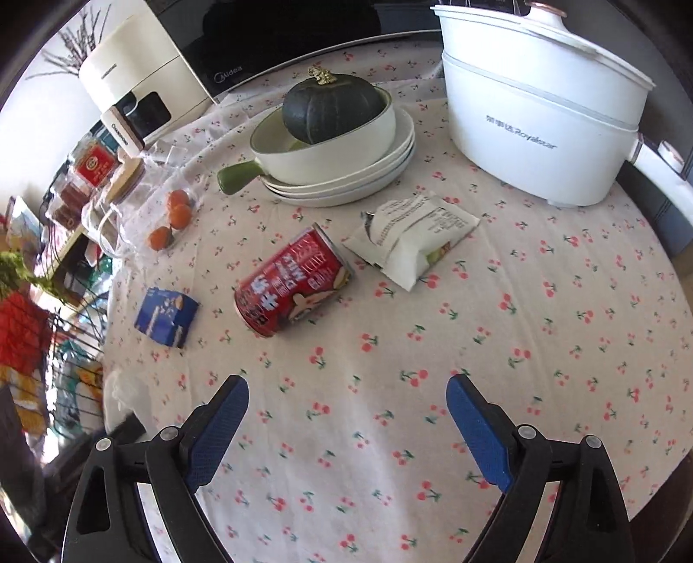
Suppose the lens faces south horizontally: is the white electric pot near [525, 131] more to the east or west of the image centre?
[A] west
[B] east

A

Does dragging the blue snack box near [167, 313] leftward take it away from the middle of the image?
[A] yes
[B] no

A

Would the blue snack box near [167, 313] mostly fit inside a crop of the image's right half?
[A] no
[B] yes

A

To reach the white electric pot near [525, 131] from the image centre, should the gripper move towards or away from the image's left edge?
[A] away from
[B] towards

A

